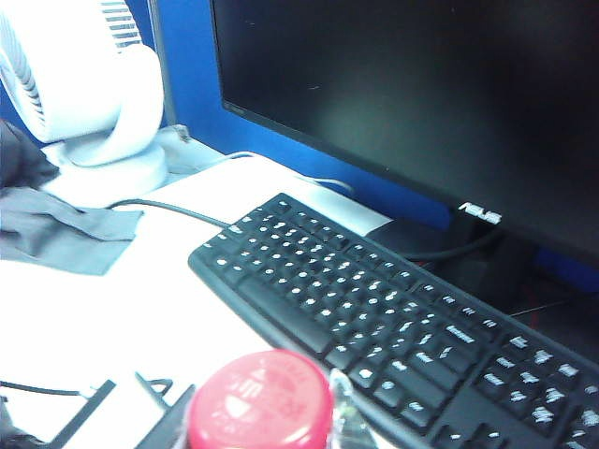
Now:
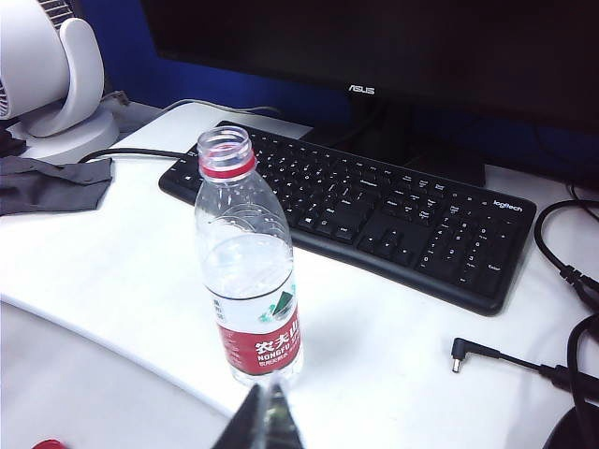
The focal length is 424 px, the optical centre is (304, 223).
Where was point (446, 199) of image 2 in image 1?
[577, 394]
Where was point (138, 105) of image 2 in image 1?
[198, 144]
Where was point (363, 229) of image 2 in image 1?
[445, 413]
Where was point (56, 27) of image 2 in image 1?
[118, 52]
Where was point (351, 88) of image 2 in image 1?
[463, 207]
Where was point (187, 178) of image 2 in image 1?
[220, 262]
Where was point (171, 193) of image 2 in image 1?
[199, 275]
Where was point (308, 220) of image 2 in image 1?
[365, 373]
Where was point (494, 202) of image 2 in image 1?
out of view
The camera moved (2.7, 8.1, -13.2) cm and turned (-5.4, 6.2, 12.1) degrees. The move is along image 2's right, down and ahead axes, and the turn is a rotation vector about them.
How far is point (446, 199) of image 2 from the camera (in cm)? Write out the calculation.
Same point in image 1: (577, 394)
Lens distortion: small
Without the rotation = (577, 394) rotated by (5.4, -6.2, -12.1) degrees = (533, 290)
Disparity in y = 290 − 199 = 91 px
Pixels from centre = 290 − 223 = 67 px
Depth = (focal length × move down − pixels from centre × move ahead) ÷ disparity = (424 × 8.1 − 67 × (-13.2)) ÷ 91 = (3434.4 − (-884.4)) ÷ 91 = 4318.8 ÷ 91 = 47.5 cm
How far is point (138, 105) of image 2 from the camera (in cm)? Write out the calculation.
Same point in image 1: (198, 144)
Lens distortion: small
Without the rotation = (198, 144) rotated by (5.4, -6.2, -12.1) degrees = (126, 129)
Disparity in y = 129 − 105 = 24 px
Pixels from centre = 129 − 223 = -94 px
Depth = (focal length × move down − pixels from centre × move ahead) ÷ disparity = (424 × 8.1 − (-94) × (-13.2)) ÷ 24 = (3434.4 − 1240.8) ÷ 24 = 2193.6 ÷ 24 = 91.4 cm
